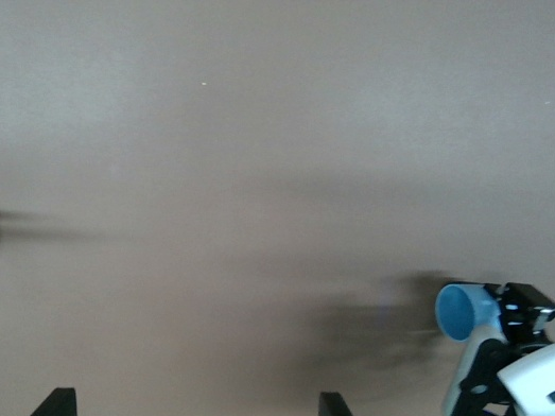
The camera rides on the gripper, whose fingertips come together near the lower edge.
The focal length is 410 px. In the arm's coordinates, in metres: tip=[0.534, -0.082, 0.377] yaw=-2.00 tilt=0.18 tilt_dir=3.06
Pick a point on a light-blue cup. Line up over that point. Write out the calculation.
Light-blue cup: at (465, 307)
Going straight down, the gripper lands at: (197, 233)
Error right in the picture: about 0.320 m
Error up in the picture: about -0.084 m
Picture right, in the arm's axes = (cos(yaw), sin(yaw)) = (cos(-2.00), sin(-2.00)) = (-0.416, -0.909)
Picture up, in the arm's axes = (-sin(yaw), cos(yaw)) = (0.909, -0.416)
Move = error right * picture right + error up * picture up = 0.320 * (-0.416, -0.909) + (-0.084) * (0.909, -0.416) = (-0.209, -0.256) m
Goal = tip + move = (0.534, -0.082) + (-0.209, -0.256) = (0.325, -0.338) m
Length of the move = sqrt((-0.209)^2 + (-0.256)^2) = 0.330 m
Lined up to begin with (within 0.02 m)? 0.330 >= 0.02, so no
